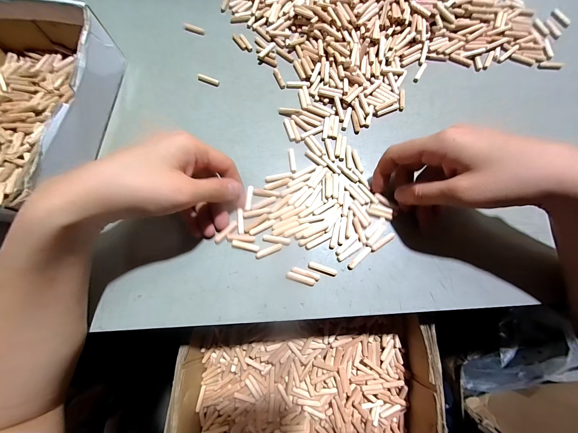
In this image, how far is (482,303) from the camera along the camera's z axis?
239 mm

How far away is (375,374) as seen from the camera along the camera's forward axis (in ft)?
1.004

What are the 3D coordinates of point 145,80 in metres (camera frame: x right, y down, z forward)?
(-0.183, -0.174, 0.311)

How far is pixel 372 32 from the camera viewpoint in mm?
303

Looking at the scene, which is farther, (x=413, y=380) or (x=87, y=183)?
(x=413, y=380)

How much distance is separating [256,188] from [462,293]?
0.776ft

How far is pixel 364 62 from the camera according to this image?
31.0cm

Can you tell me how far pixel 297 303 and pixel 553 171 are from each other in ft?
0.727

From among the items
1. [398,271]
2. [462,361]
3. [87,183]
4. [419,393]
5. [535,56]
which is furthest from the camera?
[462,361]

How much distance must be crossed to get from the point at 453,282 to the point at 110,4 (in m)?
0.555

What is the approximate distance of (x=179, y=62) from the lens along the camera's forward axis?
0.319m

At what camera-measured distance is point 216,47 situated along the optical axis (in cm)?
32.9

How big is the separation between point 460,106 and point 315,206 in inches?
9.09

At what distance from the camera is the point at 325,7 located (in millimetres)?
310

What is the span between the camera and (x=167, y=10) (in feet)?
1.115

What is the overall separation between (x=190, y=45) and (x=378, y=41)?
246 mm

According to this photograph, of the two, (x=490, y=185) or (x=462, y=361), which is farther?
(x=462, y=361)

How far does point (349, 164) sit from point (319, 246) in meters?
0.102

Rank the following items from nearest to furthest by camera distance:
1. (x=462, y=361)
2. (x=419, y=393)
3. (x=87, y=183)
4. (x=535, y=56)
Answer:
(x=87, y=183), (x=419, y=393), (x=535, y=56), (x=462, y=361)

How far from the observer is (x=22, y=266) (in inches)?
6.52

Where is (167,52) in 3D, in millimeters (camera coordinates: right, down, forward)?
(-160, -217, 321)

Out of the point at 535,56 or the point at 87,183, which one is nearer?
the point at 87,183

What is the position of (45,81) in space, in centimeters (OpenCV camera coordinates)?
(-29.4, -16.3, 29.4)
